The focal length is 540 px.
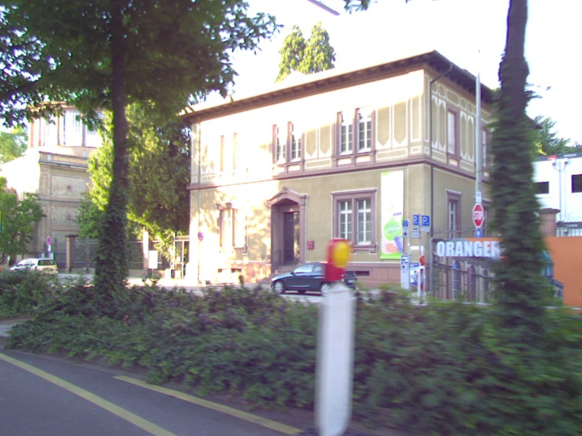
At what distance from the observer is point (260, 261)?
3030 cm

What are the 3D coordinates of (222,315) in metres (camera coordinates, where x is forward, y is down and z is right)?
(7.79, 1.37, -0.98)

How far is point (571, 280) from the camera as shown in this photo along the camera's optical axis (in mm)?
12945

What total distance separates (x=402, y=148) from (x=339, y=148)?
149 inches

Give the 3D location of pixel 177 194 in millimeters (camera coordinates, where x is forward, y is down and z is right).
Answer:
(35946, -1514, -7408)

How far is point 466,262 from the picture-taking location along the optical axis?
1463cm

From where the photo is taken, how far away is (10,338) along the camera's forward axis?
861 cm

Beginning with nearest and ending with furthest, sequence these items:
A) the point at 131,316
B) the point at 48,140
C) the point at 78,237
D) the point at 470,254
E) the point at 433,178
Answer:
1. the point at 131,316
2. the point at 470,254
3. the point at 433,178
4. the point at 78,237
5. the point at 48,140

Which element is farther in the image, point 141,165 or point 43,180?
point 43,180

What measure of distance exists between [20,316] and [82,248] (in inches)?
1474

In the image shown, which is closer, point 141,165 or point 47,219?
point 141,165

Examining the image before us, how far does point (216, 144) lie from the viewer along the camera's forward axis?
33303 mm

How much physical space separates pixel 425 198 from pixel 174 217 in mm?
18460

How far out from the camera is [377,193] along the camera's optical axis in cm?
2549

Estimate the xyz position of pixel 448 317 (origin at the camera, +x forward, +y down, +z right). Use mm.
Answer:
(5541, 1030, 1677)

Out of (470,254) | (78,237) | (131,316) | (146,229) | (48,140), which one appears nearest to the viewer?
(131,316)

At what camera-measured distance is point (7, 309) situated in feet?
37.1

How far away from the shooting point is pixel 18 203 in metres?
49.4

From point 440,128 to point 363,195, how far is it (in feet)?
15.8

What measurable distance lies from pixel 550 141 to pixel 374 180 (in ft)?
132

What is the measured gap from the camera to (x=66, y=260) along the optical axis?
45.6m

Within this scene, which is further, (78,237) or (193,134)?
(78,237)

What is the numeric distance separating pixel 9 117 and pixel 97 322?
279 inches
